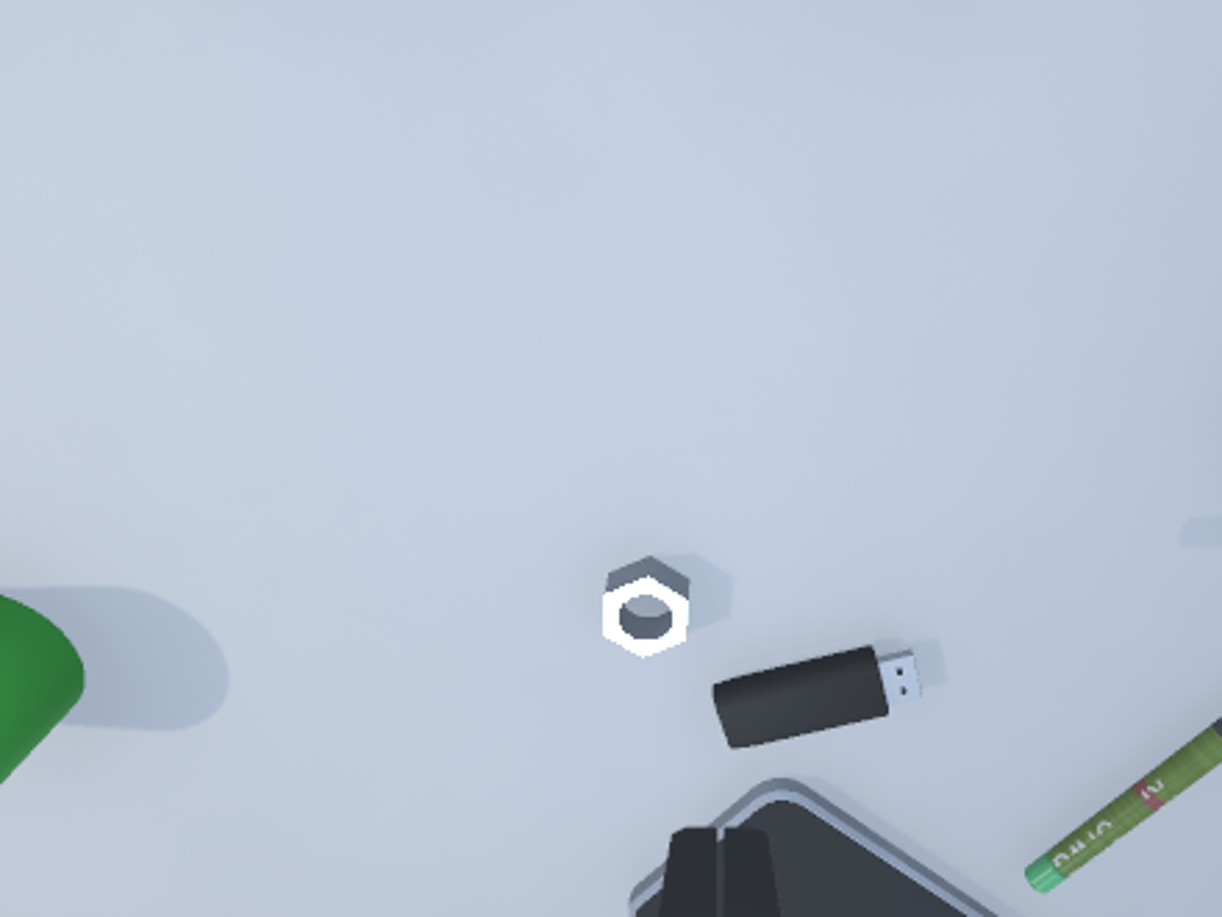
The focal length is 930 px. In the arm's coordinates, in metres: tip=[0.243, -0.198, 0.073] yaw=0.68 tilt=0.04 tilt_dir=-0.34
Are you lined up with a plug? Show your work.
Plug: at (815, 696)
Spot straight below the gripper: (715, 550)
Gap right in the picture ≈ 0.024 m
Gap up in the picture ≈ -0.036 m
Picture right, in the arm's axes = (cos(yaw), sin(yaw)) = (cos(0.68), sin(0.68)) = (0.778, 0.629)
Picture up, in the arm's axes = (-sin(yaw), cos(yaw)) = (-0.629, 0.778)
Move = gap right × picture right + gap up × picture up = 0.024 × (0.778, 0.629) + (-0.036) × (-0.629, 0.778) = (0.041, -0.013) m
New position = tip + move = (0.243, -0.198) + (0.041, -0.013) = (0.284, -0.211) m
Length of the move = √(0.041² + (-0.013)²) = 0.043 m
Lined up (within 0.02 m)? 0.043 ≥ 0.02, so no
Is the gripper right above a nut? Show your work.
Nut: at (645, 626)
Spot straight below the gripper: (715, 550)
Gap right in the picture ≈ -0.017 m
Gap up in the picture ≈ -0.018 m
Picture right, in the arm's axes = (cos(yaw), sin(yaw)) = (cos(0.68), sin(0.68)) = (0.778, 0.629)
Picture up, in the arm's axes = (-sin(yaw), cos(yaw)) = (-0.629, 0.778)
Move = gap right × picture right + gap up × picture up = -0.017 × (0.778, 0.629) + (-0.018) × (-0.629, 0.778) = (-0.002, -0.025) m
New position = tip + move = (0.243, -0.198) + (-0.002, -0.025) = (0.241, -0.223) m
Length of the move = √((-0.002)² + (-0.025)²) = 0.025 m
Lined up (within 0.02 m)? 0.025 ≥ 0.02, so no
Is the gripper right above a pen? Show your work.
Pen: at (1167, 782)
Spot straight below the gripper: (715, 550)
Gap right in the picture ≈ 0.122 m
Gap up in the picture ≈ -0.067 m
Picture right, in the arm's axes = (cos(yaw), sin(yaw)) = (cos(0.68), sin(0.68)) = (0.778, 0.629)
Picture up, in the arm's axes = (-sin(yaw), cos(yaw)) = (-0.629, 0.778)
Move = gap right × picture right + gap up × picture up = 0.122 × (0.778, 0.629) + (-0.067) × (-0.629, 0.778) = (0.137, 0.025) m
New position = tip + move = (0.243, -0.198) + (0.137, 0.025) = (0.380, -0.173) m
Length of the move = √(0.137² + 0.025²) = 0.139 m
Lined up (within 0.02 m)? 0.139 ≥ 0.02, so no
